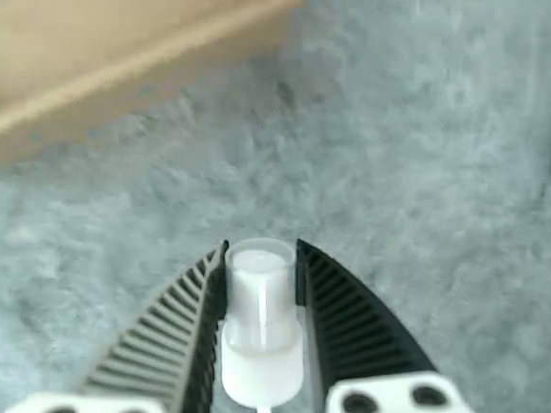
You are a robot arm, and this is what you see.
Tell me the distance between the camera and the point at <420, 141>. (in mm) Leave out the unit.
241
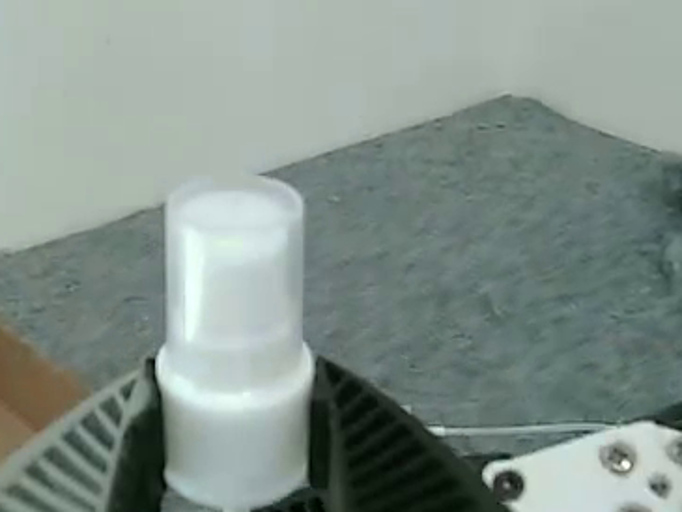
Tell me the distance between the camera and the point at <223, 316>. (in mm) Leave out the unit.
114
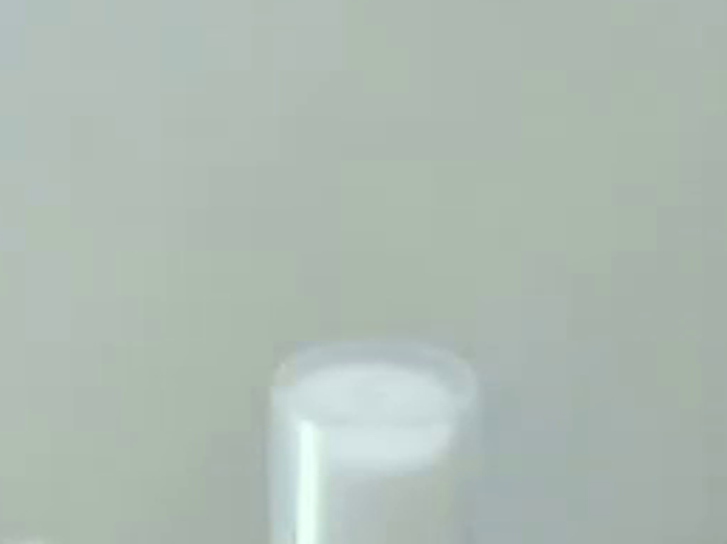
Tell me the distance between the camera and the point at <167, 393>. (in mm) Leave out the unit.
595
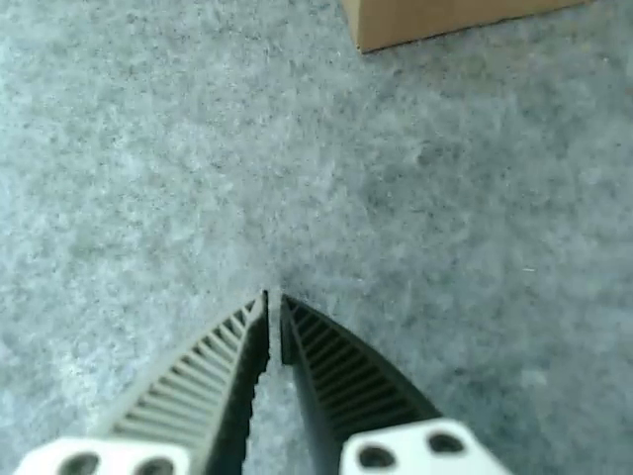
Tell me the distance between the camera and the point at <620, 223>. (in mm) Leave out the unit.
157
